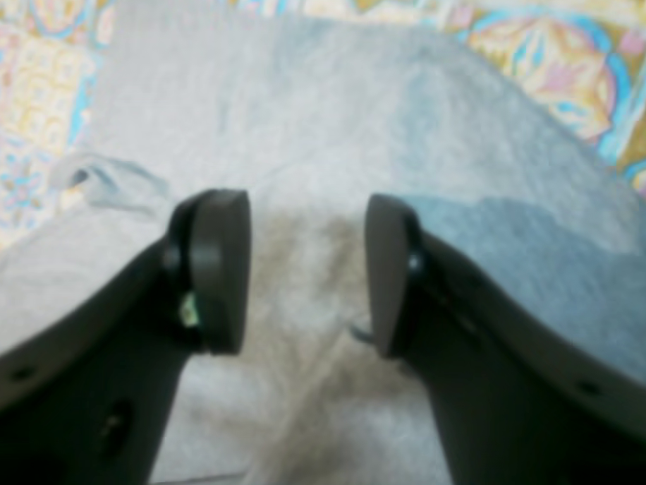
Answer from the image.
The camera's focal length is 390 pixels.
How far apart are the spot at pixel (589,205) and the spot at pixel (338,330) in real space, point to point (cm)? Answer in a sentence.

It comes to 13.5 cm.

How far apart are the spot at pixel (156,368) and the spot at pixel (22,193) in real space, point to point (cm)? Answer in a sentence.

It comes to 35.3 cm.

